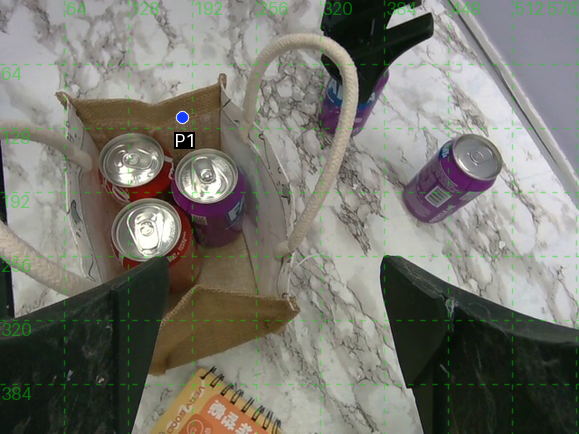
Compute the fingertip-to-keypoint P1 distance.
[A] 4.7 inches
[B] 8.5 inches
B
